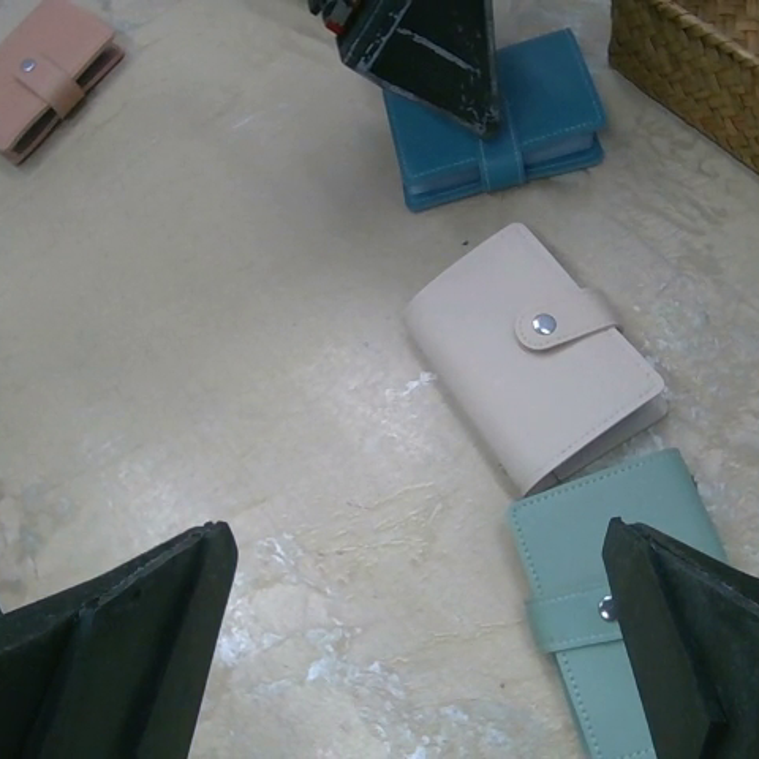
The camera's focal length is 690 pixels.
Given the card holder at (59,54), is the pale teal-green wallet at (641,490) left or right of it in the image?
Right.
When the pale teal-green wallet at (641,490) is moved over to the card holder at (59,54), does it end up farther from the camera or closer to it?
Farther.
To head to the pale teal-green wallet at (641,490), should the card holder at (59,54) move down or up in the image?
Down.
